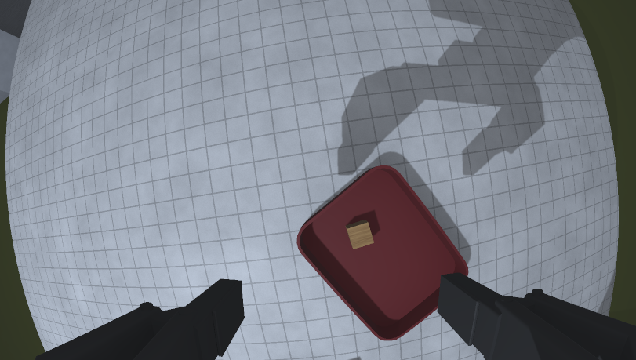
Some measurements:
The tray at 387,266 lies at roughly 251 mm from the camera.
From where the picture was taken, the surface at 125,279 is about 262 mm away.
From where the picture was taken, the cube at 359,234 is about 233 mm away.
In camera coordinates, the surface at 429,173 has a depth of 254 mm.
